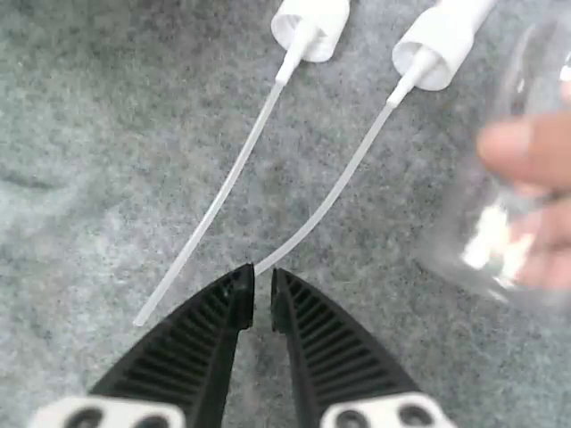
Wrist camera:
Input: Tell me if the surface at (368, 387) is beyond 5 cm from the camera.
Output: Yes.
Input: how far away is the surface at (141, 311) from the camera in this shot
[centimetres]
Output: 13.3
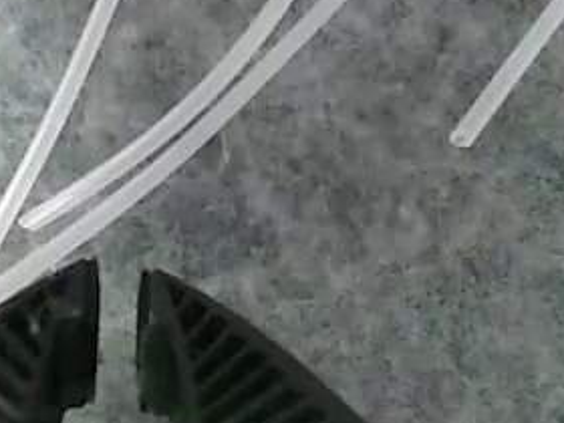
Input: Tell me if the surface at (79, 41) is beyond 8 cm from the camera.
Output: Yes.
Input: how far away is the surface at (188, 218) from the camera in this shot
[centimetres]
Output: 13.9
